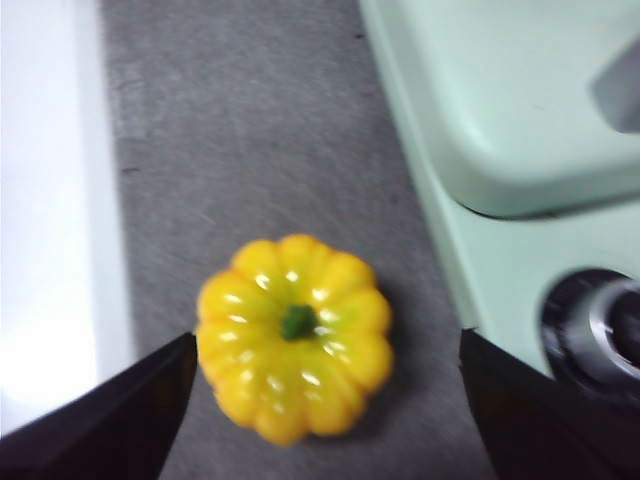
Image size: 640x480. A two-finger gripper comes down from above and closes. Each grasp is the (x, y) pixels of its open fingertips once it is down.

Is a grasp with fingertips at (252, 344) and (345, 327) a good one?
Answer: No

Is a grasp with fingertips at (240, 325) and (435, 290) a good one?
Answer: No

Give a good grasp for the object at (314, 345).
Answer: [[199, 375], [393, 295]]

